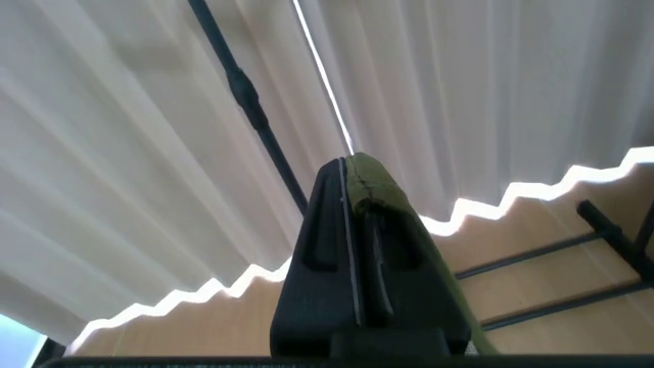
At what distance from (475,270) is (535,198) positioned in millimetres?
332

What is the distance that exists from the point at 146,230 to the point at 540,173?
4.111ft

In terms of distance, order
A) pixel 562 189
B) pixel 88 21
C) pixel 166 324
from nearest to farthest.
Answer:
pixel 88 21, pixel 562 189, pixel 166 324

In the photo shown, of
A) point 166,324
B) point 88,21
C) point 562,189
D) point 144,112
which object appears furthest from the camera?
point 166,324

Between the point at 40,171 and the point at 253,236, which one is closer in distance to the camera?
the point at 40,171

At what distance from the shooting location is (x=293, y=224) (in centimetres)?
106.3

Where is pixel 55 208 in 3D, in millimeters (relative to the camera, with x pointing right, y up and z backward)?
(-777, -77, -969)

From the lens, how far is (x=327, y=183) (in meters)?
0.100

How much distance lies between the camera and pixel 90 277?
119.8 cm

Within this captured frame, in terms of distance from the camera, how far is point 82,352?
1.356 meters

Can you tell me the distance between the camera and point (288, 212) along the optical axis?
102.0cm

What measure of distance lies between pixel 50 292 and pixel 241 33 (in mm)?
1214

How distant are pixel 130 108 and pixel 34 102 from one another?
0.205 metres

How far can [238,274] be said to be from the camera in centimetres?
126.6

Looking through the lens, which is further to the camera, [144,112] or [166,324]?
[166,324]

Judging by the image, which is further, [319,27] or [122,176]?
[122,176]

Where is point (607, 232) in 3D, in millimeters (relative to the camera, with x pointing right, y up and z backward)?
(798, -143, -930)

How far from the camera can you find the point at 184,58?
0.719 meters

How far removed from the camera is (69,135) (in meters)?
0.819

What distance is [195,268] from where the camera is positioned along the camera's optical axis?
3.985 ft

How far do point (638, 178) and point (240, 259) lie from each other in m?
1.315

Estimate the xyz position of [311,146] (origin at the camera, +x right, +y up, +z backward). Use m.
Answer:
(-0.033, 0.097, -0.923)

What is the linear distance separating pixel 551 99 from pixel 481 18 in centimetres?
32.8
